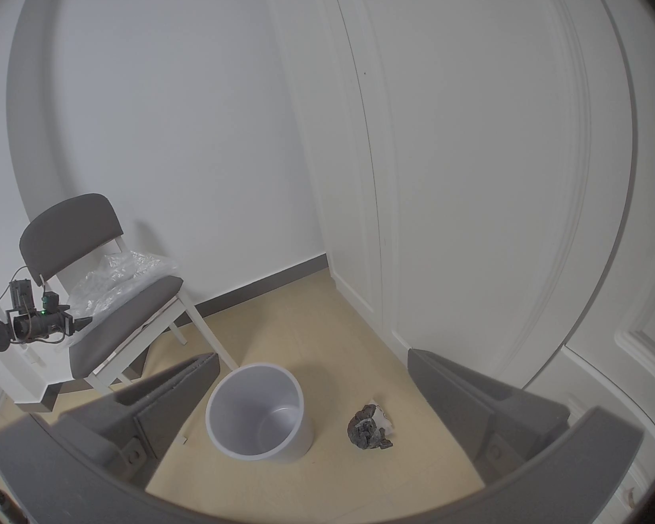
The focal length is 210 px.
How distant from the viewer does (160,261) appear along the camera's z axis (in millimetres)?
502

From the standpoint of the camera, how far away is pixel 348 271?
755 mm

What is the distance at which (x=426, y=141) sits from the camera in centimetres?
25.7

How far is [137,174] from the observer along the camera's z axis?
58.8 centimetres

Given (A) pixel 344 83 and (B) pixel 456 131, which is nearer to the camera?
(B) pixel 456 131

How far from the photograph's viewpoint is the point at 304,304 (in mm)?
979

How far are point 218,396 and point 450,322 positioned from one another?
536mm

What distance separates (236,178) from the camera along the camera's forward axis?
31.24 inches

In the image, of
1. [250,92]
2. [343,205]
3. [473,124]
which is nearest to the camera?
[473,124]

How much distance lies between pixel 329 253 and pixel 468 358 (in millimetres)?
643

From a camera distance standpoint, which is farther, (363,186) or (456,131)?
(363,186)

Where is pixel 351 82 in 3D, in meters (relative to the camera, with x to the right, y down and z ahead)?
(0.055, -0.351, 0.319)

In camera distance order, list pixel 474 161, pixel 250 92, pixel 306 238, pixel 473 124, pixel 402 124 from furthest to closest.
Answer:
1. pixel 306 238
2. pixel 250 92
3. pixel 402 124
4. pixel 474 161
5. pixel 473 124

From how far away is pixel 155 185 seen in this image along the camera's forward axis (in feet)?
2.115

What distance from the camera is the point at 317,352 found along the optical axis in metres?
0.739

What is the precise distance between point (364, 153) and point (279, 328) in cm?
76.3

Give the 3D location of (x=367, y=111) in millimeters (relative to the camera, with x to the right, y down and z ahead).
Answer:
(80, -281, 329)

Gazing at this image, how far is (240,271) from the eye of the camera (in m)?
0.985

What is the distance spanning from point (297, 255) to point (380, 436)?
2.862 feet

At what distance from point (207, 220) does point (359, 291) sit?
2.347 ft

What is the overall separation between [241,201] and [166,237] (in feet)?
1.272

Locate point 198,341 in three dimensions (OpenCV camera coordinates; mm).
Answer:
(-616, 391, 846)

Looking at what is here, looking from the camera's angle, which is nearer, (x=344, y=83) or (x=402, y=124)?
(x=402, y=124)
